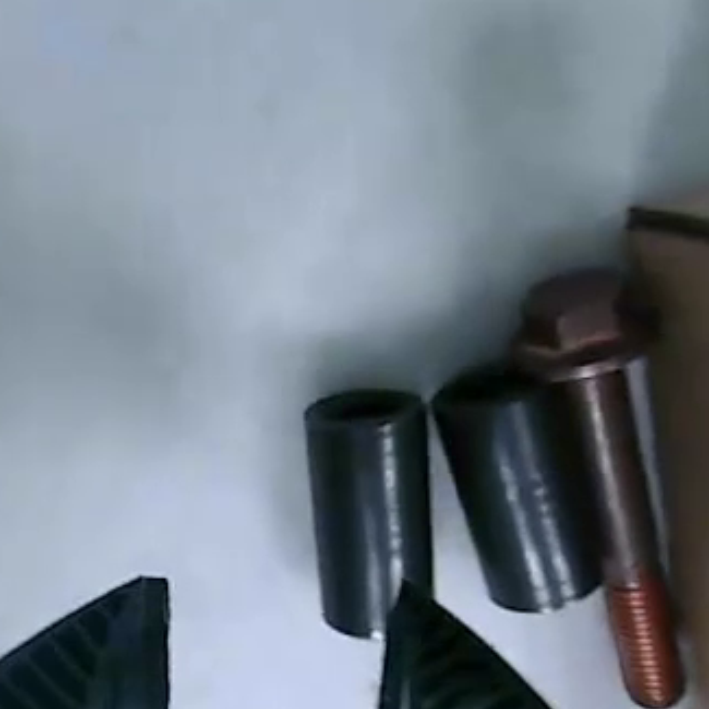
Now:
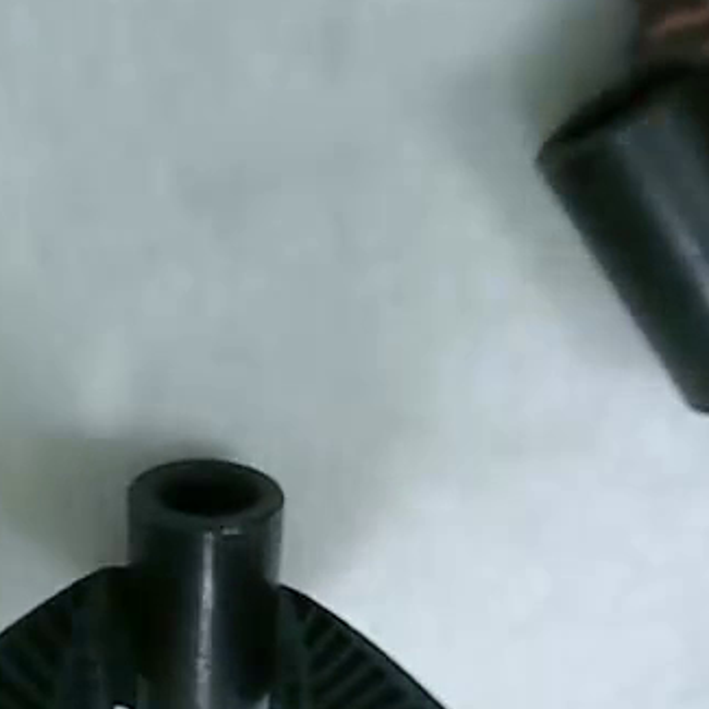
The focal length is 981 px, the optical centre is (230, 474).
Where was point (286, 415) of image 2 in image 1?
[210, 526]
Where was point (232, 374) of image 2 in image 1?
[179, 486]
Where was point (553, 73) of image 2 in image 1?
[456, 349]
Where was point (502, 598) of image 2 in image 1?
[328, 698]
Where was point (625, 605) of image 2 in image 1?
out of view
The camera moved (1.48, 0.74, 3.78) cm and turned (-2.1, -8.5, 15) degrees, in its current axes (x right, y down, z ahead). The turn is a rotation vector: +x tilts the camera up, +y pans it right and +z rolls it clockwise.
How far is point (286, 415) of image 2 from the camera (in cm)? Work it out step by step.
In image 1: (210, 526)
Lens distortion: small
Without the rotation = (210, 526) rotated by (2.1, 8.5, -15) degrees = (364, 475)
Parallax in x = 364 - 286 = 78 px
Pixels from centre = 364 - 230 = 134 px
Depth = (focal length * move right - pixels from centre * move ahead) / parallax = (981 * 1.48 - 134 * 3.78) / 78 = (1451.88 - 506.52) / 78 = 945.36 / 78 = 12.1 cm
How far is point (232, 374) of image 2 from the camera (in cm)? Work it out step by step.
In image 1: (179, 486)
Lens distortion: small
Without the rotation = (179, 486) rotated by (2.1, 8.5, -15) degrees = (323, 444)
Parallax in x = 323 - 232 = 91 px
Pixels from centre = 323 - 230 = 93 px
Depth = (focal length * move right - pixels from centre * move ahead) / parallax = (981 * 1.48 - 93 * 3.78) / 91 = (1451.88 - 351.54) / 91 = 1100.34 / 91 = 12.1 cm
